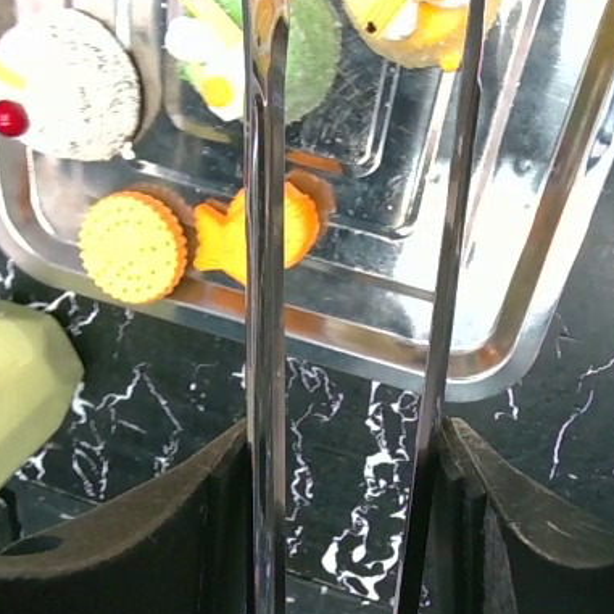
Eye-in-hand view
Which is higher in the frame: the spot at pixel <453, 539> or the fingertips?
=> the fingertips
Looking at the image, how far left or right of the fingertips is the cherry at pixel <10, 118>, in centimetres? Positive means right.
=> -13
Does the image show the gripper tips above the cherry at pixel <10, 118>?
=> no
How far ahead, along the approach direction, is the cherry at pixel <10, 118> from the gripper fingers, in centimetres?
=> 13
